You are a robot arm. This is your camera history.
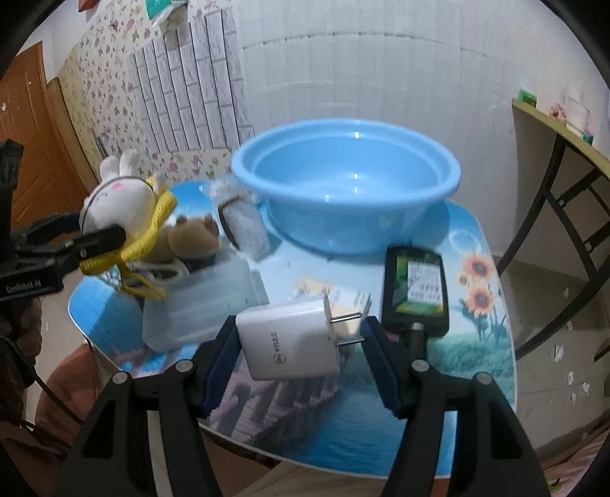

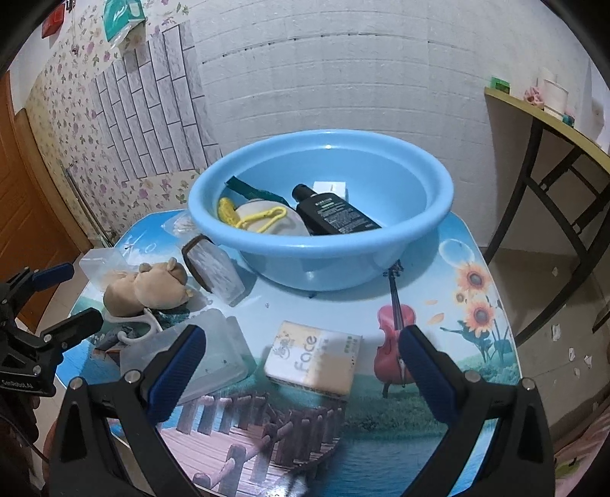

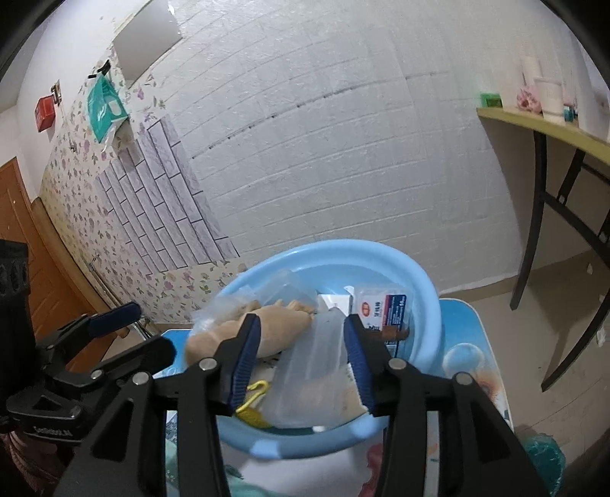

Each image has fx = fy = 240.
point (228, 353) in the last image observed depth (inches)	3.4
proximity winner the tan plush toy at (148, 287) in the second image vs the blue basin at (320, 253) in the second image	blue basin
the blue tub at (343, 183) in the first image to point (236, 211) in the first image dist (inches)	7.2
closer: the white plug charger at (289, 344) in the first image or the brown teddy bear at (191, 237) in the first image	white plug charger
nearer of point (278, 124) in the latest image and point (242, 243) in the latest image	point (278, 124) in the latest image
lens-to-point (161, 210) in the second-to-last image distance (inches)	40.0
